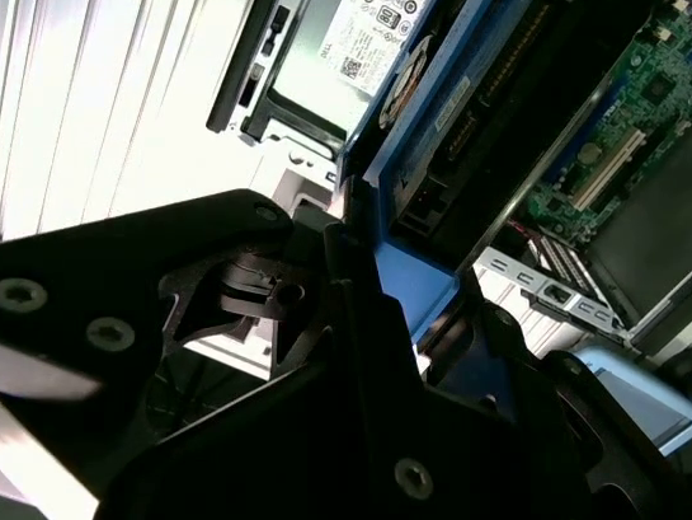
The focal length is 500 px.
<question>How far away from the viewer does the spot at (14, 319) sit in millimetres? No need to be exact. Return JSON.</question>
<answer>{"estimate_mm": 65}</answer>
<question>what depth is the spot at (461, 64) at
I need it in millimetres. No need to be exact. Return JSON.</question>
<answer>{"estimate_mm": 136}</answer>
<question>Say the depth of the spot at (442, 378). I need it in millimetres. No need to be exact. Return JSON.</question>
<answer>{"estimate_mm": 126}</answer>
